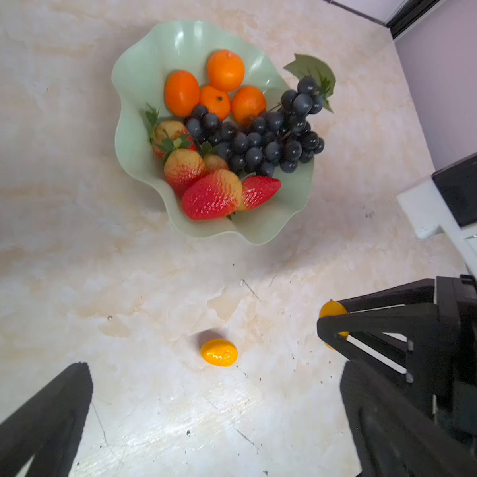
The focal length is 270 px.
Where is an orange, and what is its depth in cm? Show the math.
Pixel: (182, 86)
Edge pixels: (165, 94), (199, 94)
Span in pixels = 199 - 165 = 34 px
Actual span: about 3.7 cm
Depth = focal length * actual span / span in pixels = 270 * 3.7 / 34 = 29.4 cm
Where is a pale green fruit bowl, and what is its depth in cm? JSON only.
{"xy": [179, 45], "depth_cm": 28.1}
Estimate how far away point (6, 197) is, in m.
0.23
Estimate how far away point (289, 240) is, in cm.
35.4
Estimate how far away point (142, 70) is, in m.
0.26
